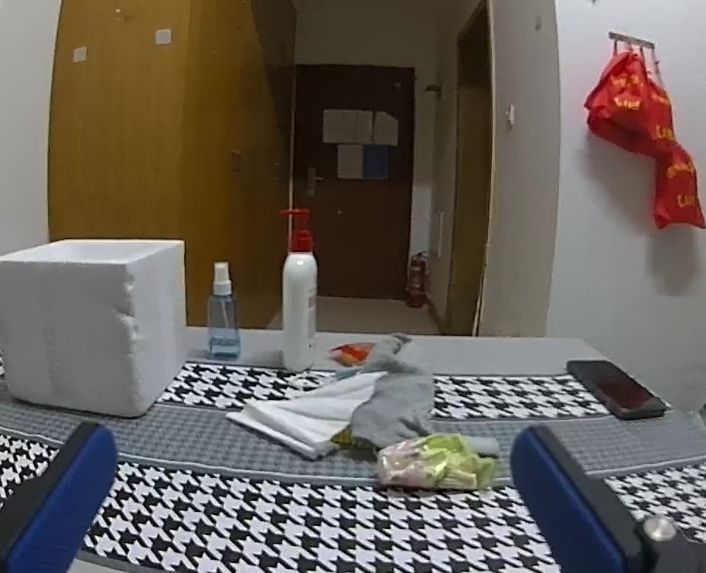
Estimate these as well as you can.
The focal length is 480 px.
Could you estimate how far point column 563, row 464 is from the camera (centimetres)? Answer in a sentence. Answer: The camera is separated from point column 563, row 464 by 9 centimetres.
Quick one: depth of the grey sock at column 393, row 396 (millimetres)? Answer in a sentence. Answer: Looking through the camera, the grey sock at column 393, row 396 is about 443 millimetres away.
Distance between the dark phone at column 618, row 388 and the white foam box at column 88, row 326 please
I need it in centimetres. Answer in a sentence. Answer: The dark phone at column 618, row 388 and the white foam box at column 88, row 326 sit about 60 centimetres from each other.
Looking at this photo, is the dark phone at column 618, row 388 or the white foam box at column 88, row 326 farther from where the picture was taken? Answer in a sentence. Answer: Checking the dark phone at column 618, row 388 against the white foam box at column 88, row 326, the farther from the camera turns out to be the dark phone.
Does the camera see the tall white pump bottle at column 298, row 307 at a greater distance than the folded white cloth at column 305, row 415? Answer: Yes.
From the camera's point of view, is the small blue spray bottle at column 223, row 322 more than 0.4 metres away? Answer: Yes.
